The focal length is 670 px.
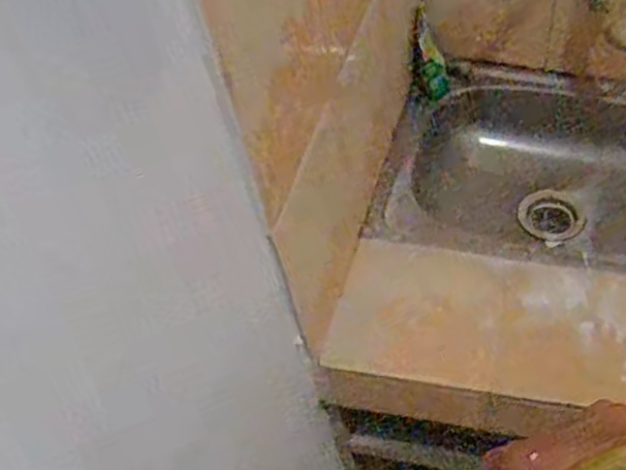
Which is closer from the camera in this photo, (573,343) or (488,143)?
(573,343)

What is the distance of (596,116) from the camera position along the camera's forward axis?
1.00 metres

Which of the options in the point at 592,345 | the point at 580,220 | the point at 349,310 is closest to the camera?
the point at 592,345

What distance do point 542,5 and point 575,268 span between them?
0.43 meters

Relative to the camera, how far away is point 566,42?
100.4 centimetres

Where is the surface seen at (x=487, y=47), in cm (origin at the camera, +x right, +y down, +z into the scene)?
(28.2, -29.9, 108.7)

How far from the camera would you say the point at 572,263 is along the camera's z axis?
31.49 inches

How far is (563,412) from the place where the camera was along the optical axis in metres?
0.67

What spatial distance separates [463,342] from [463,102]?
0.50 meters

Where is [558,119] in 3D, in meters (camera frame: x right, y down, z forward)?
(0.388, -0.186, 1.039)

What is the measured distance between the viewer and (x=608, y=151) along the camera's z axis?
3.239 feet

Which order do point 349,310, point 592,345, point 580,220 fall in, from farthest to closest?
point 580,220 > point 349,310 > point 592,345

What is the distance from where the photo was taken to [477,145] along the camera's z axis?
1114 mm

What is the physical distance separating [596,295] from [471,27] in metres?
0.52

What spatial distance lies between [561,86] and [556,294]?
0.41 meters

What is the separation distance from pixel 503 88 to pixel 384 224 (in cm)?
35.5

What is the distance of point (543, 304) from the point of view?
30.17 inches

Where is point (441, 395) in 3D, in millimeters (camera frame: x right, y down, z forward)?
(144, 181, 730)

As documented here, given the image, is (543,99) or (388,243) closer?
(388,243)

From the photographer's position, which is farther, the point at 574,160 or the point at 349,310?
the point at 574,160

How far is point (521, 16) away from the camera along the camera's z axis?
103.0cm

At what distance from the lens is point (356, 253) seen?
86.5 centimetres

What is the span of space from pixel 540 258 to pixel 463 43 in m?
0.44
